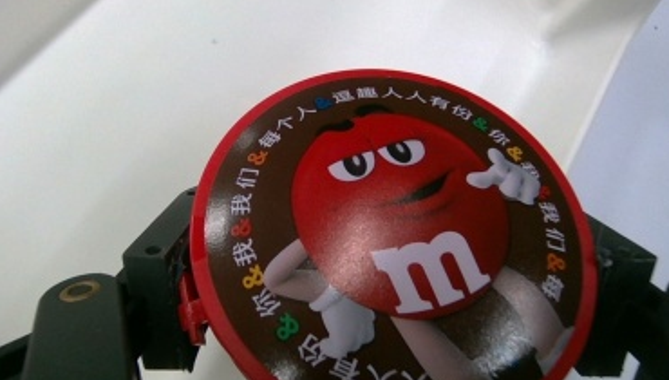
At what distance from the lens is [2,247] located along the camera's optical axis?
0.13 m

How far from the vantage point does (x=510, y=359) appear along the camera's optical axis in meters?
0.06

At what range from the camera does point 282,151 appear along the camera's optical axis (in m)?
0.08

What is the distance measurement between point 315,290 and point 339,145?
0.098 ft

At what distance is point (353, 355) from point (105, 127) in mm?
138

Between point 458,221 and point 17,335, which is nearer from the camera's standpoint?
point 458,221

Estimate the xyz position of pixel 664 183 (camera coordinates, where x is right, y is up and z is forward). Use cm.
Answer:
(14.1, 0.3, 17.1)

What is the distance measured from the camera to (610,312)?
0.08m

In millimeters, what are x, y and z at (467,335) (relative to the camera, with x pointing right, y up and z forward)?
(22, -24, 64)

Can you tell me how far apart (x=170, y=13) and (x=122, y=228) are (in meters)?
0.10

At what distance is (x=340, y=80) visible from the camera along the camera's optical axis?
0.292 ft

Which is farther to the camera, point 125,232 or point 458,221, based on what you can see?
point 125,232

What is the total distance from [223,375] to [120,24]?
0.15 m

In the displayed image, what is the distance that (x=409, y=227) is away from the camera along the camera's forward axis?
0.07 metres

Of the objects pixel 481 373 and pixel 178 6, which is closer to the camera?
pixel 481 373

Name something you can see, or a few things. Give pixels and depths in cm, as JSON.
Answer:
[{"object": "round red tin", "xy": [387, 247], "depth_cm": 7.0}]

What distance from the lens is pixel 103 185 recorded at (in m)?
0.14

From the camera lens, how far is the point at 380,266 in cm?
6.8
